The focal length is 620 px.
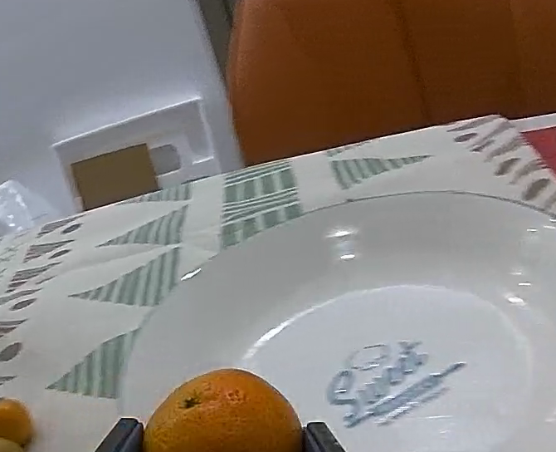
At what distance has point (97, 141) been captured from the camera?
1.715 m

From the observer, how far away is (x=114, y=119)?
68.11 inches

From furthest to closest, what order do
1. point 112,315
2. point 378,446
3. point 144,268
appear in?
point 144,268 → point 112,315 → point 378,446

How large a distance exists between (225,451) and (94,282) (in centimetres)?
30.7

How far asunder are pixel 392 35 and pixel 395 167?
0.355 metres

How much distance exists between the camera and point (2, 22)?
1.598 meters

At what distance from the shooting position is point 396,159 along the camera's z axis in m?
0.461

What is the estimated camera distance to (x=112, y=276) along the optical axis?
405mm

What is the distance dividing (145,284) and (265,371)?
13.7 cm

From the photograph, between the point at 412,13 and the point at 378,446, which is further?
the point at 412,13

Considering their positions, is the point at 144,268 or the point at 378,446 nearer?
the point at 378,446

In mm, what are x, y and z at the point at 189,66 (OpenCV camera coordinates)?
(-238, -442, 1667)

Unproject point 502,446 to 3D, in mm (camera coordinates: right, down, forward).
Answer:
(80, 74, 196)

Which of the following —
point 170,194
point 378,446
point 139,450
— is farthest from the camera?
point 170,194

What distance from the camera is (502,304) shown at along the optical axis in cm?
26.2

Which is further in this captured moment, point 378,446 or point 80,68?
point 80,68

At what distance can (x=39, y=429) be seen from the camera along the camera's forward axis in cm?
28.0

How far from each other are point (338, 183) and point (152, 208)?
0.522 ft

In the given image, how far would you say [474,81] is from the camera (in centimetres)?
74.1

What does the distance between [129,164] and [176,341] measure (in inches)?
59.96

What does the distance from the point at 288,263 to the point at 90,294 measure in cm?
14.5

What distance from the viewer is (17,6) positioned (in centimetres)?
158.1

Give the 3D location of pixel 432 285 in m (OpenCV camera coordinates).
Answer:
(0.074, 0.027, 0.290)
